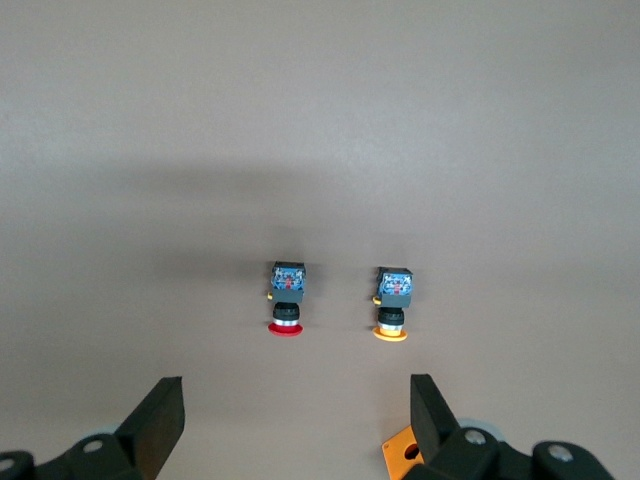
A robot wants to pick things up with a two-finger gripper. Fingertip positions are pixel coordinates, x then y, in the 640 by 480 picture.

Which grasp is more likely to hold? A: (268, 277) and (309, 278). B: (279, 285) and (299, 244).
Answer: A

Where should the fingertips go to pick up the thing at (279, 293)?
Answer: [[263, 277], [313, 281]]

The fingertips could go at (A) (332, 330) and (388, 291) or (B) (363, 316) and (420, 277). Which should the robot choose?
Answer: B

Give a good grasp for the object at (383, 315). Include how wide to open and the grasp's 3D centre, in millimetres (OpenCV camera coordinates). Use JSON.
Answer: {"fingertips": [[362, 298], [413, 300]], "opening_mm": 59, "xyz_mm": [74, 66, 436]}

